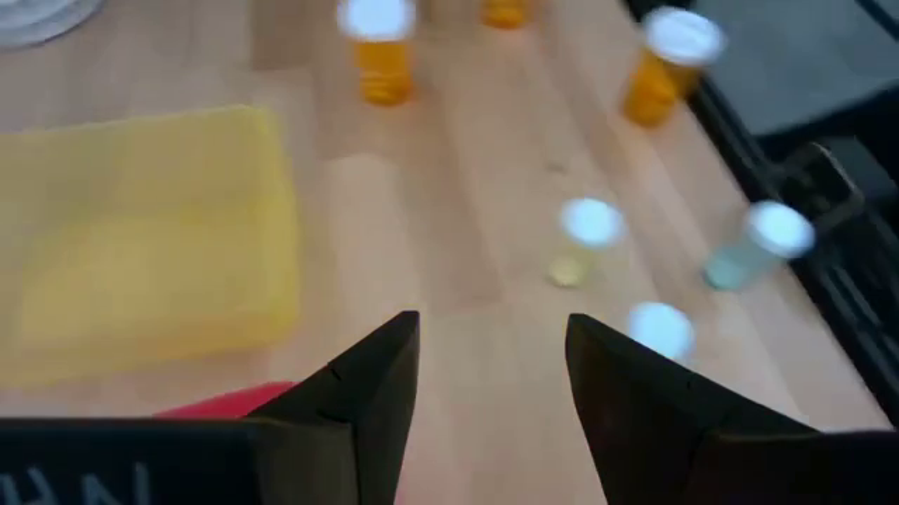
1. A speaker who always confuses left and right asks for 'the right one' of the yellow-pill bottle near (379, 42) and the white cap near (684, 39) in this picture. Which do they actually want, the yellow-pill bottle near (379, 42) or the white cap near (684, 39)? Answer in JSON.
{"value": "the yellow-pill bottle"}
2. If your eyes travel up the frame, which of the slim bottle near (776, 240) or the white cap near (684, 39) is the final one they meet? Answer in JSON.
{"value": "the white cap"}
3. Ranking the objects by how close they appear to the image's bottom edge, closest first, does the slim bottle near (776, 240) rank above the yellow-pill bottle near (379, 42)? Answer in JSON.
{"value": "yes"}
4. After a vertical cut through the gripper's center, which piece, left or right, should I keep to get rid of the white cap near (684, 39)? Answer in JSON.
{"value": "left"}
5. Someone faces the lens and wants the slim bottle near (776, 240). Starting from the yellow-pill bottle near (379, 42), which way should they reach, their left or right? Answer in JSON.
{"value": "left"}
